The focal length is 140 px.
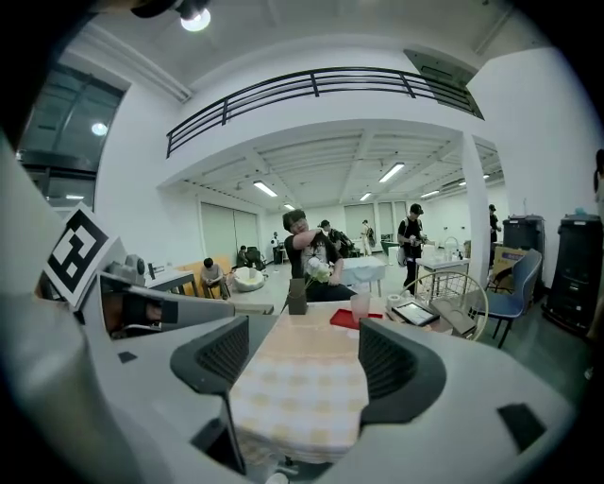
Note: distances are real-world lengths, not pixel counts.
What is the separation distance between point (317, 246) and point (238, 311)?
6.300 feet

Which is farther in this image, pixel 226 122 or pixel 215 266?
pixel 215 266

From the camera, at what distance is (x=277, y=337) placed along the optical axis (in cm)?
45.9

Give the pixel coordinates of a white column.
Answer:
[474,209]

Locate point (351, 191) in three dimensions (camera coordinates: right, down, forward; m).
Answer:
(1.615, -1.767, 4.393)

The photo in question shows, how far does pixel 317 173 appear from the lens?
3.133 metres

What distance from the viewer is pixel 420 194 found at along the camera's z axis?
3908 millimetres

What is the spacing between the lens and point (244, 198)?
416.7 centimetres

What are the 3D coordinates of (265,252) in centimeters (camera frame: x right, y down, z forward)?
(-128.9, 27.2, 489.3)

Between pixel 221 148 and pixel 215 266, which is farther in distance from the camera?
pixel 215 266

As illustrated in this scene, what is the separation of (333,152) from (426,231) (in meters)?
4.222

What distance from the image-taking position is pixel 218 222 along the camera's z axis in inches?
140.59

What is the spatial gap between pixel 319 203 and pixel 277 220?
1.558 metres

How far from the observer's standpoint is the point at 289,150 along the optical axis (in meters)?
2.165

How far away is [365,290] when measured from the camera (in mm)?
2518

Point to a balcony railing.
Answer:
(321, 84)

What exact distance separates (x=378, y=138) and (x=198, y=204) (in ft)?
12.779

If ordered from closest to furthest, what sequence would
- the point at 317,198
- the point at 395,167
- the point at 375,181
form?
1. the point at 395,167
2. the point at 375,181
3. the point at 317,198

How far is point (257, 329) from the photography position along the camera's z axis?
4.885 feet
